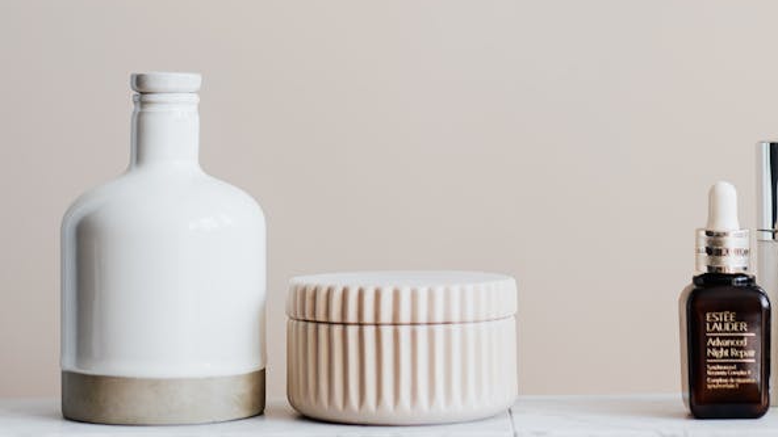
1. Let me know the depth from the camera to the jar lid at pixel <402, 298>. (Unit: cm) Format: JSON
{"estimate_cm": 93.5}
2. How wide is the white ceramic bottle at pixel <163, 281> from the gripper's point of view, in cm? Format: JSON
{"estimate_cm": 8.6}
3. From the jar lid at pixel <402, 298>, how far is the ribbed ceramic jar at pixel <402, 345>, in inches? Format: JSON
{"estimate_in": 0.8}
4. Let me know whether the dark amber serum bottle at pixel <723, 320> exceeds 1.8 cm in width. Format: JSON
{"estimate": true}
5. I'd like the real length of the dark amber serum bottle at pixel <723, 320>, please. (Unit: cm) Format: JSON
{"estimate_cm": 10.1}
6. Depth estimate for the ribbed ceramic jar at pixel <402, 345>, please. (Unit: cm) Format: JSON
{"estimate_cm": 93.3}
